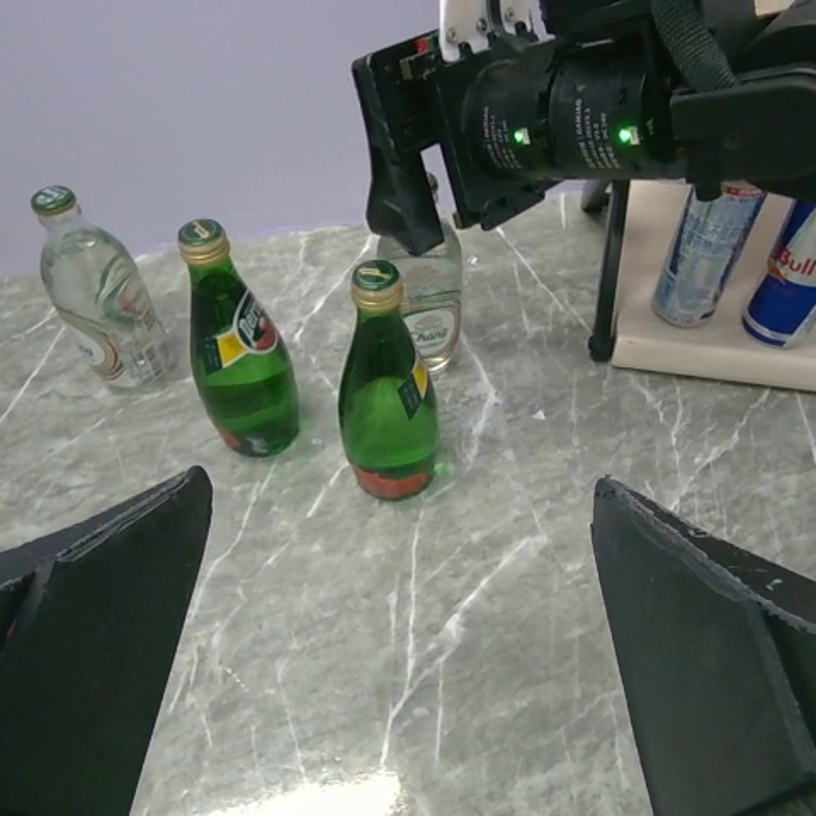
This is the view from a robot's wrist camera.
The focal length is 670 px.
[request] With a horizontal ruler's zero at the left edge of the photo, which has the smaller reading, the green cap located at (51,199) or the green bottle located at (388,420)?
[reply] the green cap
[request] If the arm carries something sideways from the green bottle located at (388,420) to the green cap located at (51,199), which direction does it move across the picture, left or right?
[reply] left
